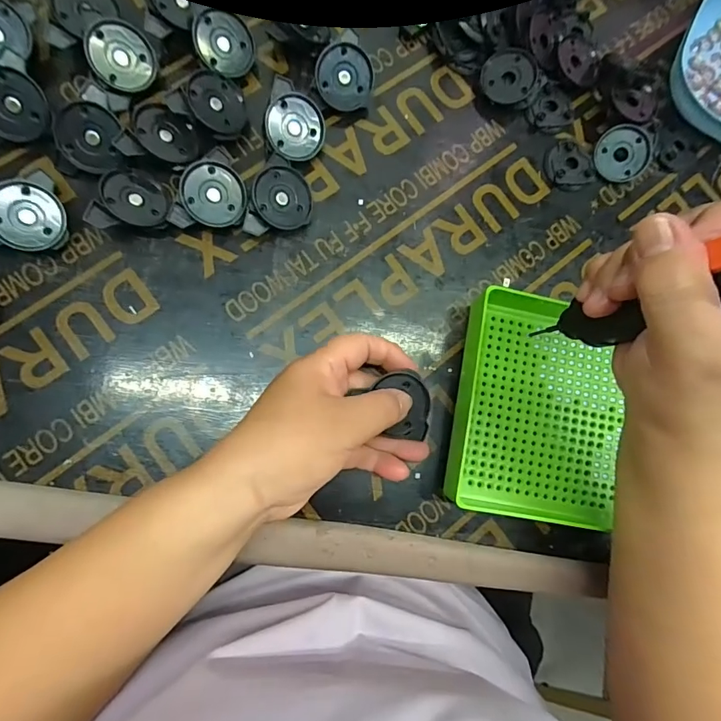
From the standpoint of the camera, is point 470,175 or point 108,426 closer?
point 108,426

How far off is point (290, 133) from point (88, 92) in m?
0.13

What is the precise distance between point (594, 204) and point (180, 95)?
0.33 metres

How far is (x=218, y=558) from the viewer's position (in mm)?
235

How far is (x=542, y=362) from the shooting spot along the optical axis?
326mm

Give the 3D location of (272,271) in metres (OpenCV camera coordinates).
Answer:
(-0.064, -0.065, 0.320)

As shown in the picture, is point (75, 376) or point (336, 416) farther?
point (75, 376)

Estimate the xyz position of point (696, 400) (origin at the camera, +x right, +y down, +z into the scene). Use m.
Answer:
(0.141, 0.017, 0.186)

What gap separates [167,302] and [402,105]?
0.24 metres

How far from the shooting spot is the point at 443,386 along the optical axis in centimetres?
32.7

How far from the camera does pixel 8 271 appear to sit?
298 millimetres

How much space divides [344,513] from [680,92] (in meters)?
0.44

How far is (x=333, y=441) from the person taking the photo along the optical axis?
23.7 cm

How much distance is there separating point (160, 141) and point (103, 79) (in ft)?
0.19

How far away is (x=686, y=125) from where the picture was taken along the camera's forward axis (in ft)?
1.25

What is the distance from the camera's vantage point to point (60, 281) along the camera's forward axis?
0.30 m

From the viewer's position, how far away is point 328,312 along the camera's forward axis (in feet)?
1.06

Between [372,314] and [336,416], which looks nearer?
[336,416]

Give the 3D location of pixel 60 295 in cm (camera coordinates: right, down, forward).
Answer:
(-20.3, -4.4, 30.0)

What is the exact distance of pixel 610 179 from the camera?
0.36 metres

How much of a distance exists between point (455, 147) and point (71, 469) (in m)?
0.36
